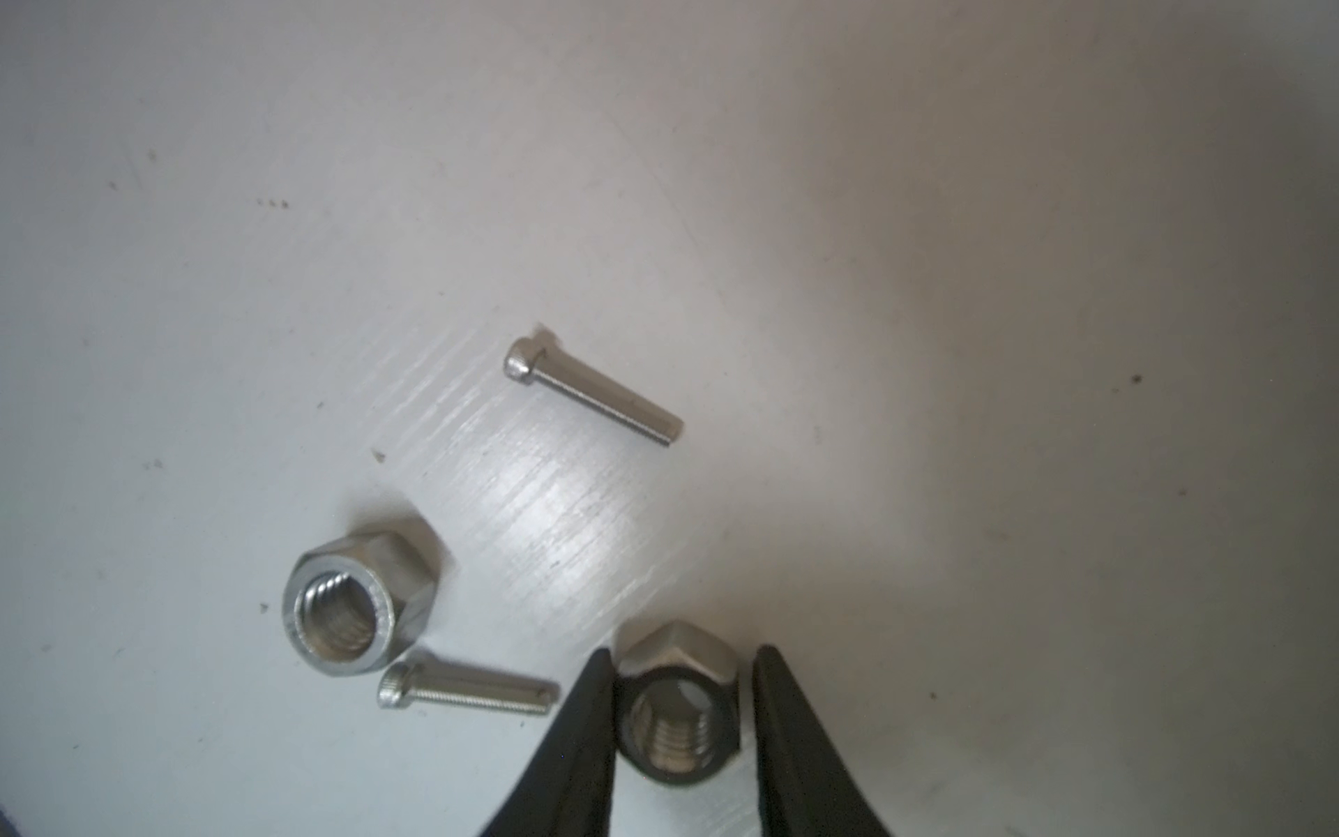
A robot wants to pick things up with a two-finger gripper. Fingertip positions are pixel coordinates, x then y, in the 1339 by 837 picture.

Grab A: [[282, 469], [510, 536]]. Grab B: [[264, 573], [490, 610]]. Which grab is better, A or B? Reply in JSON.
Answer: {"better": "B", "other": "slips"}

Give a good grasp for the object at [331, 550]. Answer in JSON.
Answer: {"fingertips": [[314, 486], [437, 695]]}

